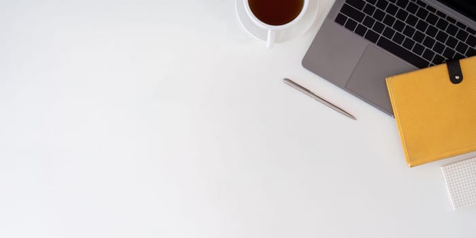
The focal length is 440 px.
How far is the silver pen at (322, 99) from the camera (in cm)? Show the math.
Opposite edges: (283, 79), (356, 119)
True span parallel to the image plane ≈ 16.3 cm
Apparent span = √((356 - 283)² + (119 - 79)²) = 83 px
Depth = focal length · true span / apparent span = 440 · 16.3 / 83 = 86.4 cm
